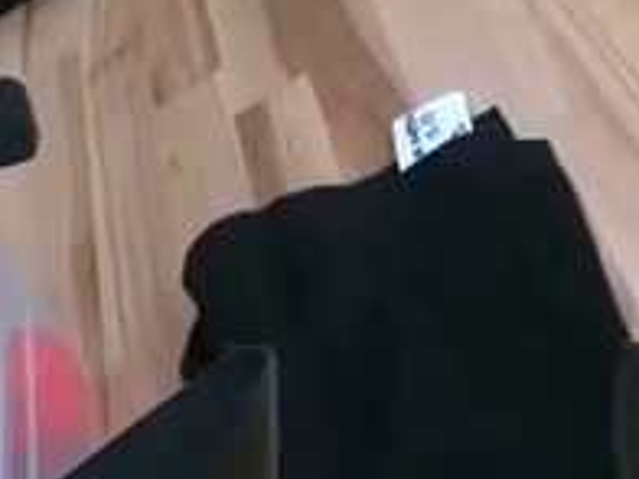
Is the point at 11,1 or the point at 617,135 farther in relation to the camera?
the point at 11,1

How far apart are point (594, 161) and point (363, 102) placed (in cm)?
12.8

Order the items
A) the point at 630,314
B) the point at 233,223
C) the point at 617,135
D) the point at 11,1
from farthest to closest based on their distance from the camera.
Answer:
1. the point at 11,1
2. the point at 233,223
3. the point at 617,135
4. the point at 630,314

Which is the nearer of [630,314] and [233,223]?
[630,314]

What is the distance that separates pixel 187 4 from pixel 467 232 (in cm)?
29.1

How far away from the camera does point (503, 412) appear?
1.191 feet

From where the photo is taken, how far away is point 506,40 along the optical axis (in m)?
0.48

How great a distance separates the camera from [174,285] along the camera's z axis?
0.50 m

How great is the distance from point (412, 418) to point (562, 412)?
0.05m

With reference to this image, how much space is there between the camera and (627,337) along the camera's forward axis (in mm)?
362

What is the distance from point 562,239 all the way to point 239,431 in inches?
12.83

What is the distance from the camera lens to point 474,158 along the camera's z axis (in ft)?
1.43

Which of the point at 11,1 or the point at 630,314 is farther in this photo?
the point at 11,1

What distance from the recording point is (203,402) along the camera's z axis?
0.09 metres

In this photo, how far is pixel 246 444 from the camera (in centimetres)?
8.7

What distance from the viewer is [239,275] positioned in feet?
1.44

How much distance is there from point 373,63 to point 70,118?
8.02 inches

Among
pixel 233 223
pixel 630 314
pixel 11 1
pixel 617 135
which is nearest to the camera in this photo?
pixel 630 314

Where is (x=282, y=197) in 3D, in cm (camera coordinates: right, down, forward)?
(-1.5, -1.8, 45.5)

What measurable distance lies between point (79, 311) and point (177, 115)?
0.12 metres

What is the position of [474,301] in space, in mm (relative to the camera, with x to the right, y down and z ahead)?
(58, 23, 396)

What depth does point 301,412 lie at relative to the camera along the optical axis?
40.0 centimetres

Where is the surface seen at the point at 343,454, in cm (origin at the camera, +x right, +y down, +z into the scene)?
(0.9, 7.7, 38.3)
